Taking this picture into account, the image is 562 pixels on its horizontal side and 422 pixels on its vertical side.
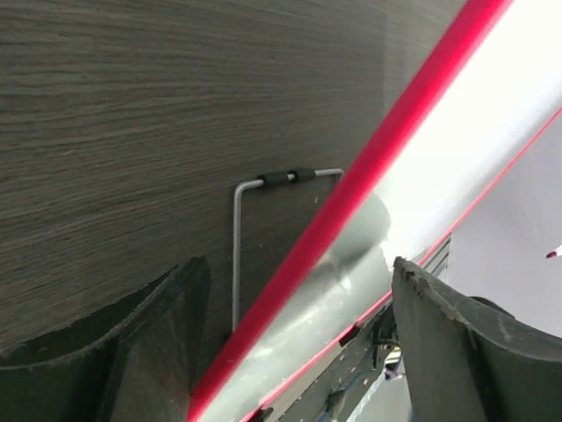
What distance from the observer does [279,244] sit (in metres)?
0.336

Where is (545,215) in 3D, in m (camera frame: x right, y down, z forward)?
(0.483, 0.009, 0.755)

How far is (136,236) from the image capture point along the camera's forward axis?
8.76 inches

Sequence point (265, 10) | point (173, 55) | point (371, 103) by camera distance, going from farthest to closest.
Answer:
point (371, 103) → point (265, 10) → point (173, 55)

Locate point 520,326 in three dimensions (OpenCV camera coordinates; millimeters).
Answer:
(48, 23, 83)

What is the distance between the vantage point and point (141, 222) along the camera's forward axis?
0.224 m

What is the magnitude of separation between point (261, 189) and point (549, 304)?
0.742 meters

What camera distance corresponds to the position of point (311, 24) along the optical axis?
32.2cm

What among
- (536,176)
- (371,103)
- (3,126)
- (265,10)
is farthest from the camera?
(536,176)

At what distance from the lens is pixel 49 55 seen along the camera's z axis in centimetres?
17.3

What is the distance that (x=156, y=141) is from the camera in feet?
0.731

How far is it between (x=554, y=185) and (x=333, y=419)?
568 millimetres

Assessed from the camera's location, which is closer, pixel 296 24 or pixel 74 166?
pixel 74 166

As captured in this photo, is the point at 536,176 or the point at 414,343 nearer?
the point at 414,343

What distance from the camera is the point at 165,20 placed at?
0.214m

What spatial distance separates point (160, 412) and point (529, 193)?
82.3 cm

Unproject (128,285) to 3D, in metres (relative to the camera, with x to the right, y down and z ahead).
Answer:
(-0.077, 0.038, 0.224)

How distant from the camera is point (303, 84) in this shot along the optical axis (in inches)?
12.82

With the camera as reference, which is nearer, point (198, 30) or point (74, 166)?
point (74, 166)

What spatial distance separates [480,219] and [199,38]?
0.742m

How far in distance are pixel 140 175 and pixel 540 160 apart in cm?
74.6

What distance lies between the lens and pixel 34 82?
0.560 feet

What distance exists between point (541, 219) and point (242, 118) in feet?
2.309
